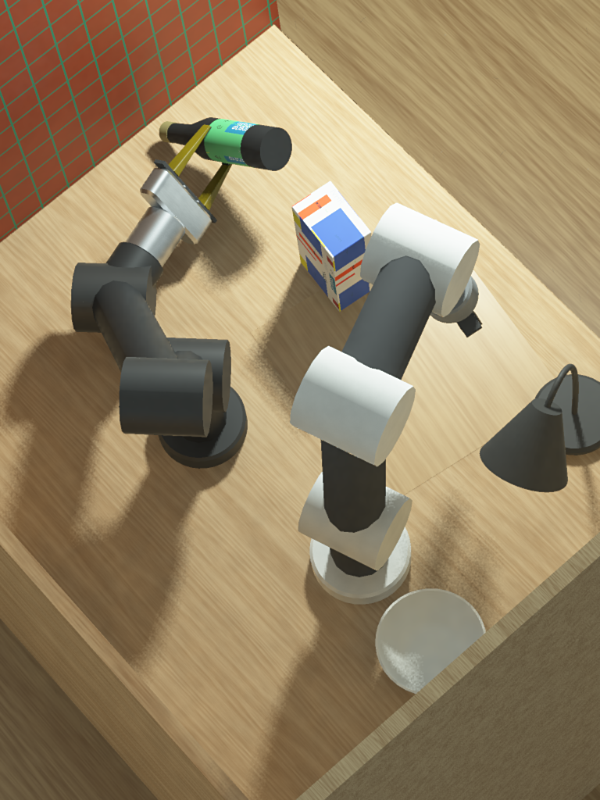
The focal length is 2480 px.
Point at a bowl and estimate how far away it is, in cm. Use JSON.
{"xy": [425, 635], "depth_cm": 326.7}
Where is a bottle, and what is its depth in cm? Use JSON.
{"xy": [234, 142], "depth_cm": 340.1}
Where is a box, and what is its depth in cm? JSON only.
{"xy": [332, 244], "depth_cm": 329.8}
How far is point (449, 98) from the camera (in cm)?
435.1
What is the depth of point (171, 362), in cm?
302.7
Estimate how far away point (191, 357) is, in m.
3.16
